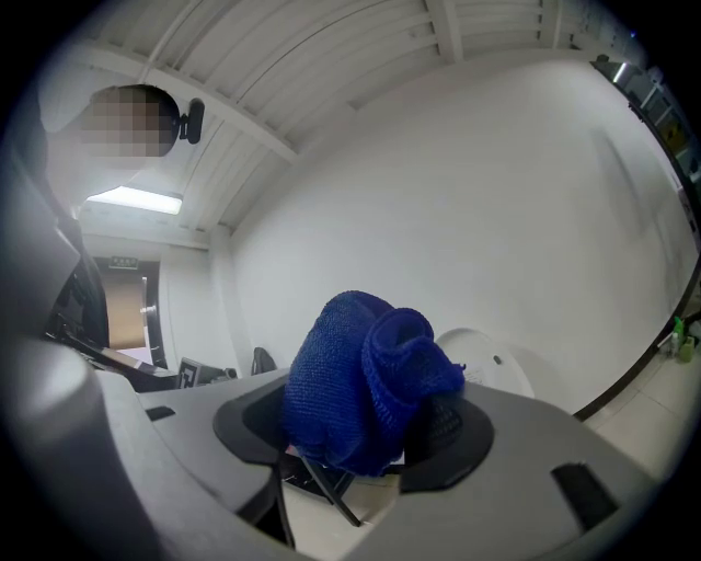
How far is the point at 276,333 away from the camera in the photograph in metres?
1.215

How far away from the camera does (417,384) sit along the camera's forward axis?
6.4 centimetres

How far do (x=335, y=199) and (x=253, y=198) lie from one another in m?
1.058

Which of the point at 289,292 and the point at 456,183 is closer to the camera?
the point at 456,183

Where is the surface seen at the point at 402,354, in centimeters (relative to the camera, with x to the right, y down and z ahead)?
(2.2, 3.3, 6.8)

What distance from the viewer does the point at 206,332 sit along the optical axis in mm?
1290

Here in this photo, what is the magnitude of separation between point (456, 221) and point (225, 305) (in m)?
1.898

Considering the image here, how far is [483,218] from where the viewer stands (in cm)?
63.0

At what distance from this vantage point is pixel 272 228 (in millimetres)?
1292

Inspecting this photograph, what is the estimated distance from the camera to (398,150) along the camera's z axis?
840 millimetres

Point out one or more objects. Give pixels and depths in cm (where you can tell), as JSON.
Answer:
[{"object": "cloth", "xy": [367, 378]}, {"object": "lid", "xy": [490, 358], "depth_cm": 48.0}]

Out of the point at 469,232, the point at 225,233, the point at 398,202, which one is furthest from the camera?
the point at 225,233

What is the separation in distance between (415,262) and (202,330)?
194.1 cm

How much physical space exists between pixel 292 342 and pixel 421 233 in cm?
109.5

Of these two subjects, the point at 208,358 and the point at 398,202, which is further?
the point at 208,358

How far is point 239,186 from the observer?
4.216 feet

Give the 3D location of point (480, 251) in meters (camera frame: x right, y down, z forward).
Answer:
(0.582, -0.127, 0.635)

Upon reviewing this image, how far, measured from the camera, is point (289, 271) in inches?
45.91
